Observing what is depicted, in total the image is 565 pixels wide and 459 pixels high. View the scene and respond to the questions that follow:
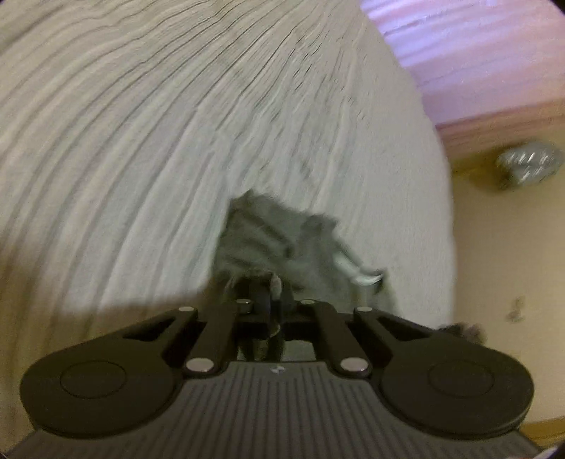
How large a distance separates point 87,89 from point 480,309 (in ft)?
7.023

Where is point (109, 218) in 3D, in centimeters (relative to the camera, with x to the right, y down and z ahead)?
(-10.0, -0.5, 12.9)

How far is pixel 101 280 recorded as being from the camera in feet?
0.395

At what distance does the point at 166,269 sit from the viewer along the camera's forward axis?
6.02 inches

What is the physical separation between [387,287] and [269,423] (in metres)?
0.411

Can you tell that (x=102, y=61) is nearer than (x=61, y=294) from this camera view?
No

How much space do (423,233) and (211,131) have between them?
2.075 feet

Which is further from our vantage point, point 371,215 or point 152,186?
point 371,215

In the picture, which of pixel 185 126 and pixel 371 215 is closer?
pixel 185 126

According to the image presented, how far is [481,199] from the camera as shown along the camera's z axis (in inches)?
68.20

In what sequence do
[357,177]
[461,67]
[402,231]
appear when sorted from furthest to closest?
1. [461,67]
2. [402,231]
3. [357,177]

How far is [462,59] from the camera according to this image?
1.034m

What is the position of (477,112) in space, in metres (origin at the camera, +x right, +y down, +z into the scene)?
(1.346, -0.780, 1.296)

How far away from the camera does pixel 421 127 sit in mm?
844

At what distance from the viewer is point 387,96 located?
1.941 ft

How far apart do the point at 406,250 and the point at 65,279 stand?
55.9 centimetres

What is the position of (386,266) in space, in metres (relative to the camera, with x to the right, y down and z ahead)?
(0.178, 0.067, 0.415)

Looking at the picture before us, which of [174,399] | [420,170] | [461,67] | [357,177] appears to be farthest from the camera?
[461,67]

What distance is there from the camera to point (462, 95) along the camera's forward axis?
124.8 cm

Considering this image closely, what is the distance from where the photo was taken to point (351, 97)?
408 mm

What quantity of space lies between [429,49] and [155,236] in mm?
1670

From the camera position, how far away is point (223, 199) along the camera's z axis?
0.194 metres

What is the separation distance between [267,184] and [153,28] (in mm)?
178
